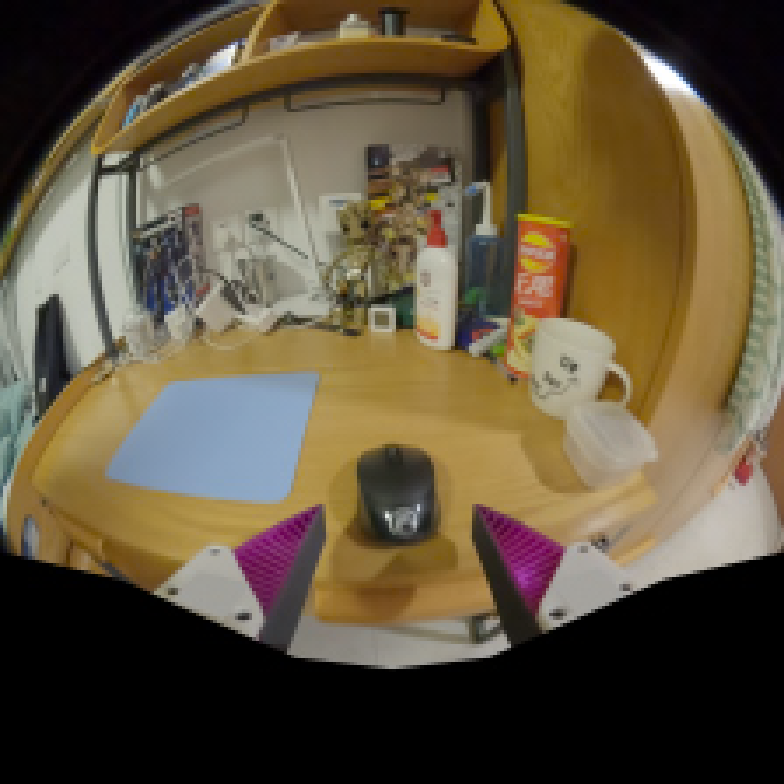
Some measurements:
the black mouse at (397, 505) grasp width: 0.05 m
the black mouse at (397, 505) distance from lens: 0.19 m
